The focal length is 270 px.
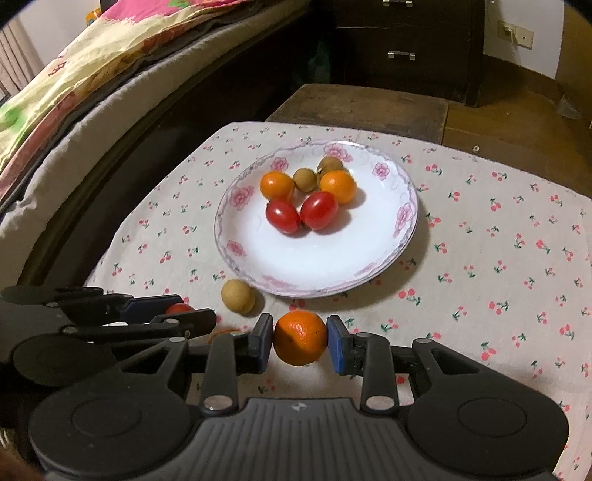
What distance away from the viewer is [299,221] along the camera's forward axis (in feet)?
0.819

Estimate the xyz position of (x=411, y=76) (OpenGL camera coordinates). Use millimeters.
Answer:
(401, 637, -760)

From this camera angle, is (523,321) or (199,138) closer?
(523,321)

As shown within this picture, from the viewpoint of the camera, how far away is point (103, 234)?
0.329 metres

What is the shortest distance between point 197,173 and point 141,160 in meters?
0.105

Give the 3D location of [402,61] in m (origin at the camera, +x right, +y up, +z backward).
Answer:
(0.357, 0.672, -0.722)

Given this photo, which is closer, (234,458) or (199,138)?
(234,458)

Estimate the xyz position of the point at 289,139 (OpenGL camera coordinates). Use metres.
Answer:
(-0.011, 0.163, -0.359)

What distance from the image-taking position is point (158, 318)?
5.81 inches

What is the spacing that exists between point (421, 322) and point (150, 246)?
0.991ft

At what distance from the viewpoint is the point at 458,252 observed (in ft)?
0.720

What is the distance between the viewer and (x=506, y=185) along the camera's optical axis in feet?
0.775

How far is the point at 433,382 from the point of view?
61 mm

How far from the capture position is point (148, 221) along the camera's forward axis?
327 millimetres

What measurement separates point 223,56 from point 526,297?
2.097 feet

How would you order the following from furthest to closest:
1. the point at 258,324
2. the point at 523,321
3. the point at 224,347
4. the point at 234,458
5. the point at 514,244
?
1. the point at 514,244
2. the point at 523,321
3. the point at 258,324
4. the point at 224,347
5. the point at 234,458

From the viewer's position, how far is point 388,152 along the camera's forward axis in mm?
299

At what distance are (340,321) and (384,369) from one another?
0.199 ft

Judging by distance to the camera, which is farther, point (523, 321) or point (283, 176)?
point (283, 176)

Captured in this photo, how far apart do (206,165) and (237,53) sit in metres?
0.332

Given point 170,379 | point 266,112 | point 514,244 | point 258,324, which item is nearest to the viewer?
point 170,379

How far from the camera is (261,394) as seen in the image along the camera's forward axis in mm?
195

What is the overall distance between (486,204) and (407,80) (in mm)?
815
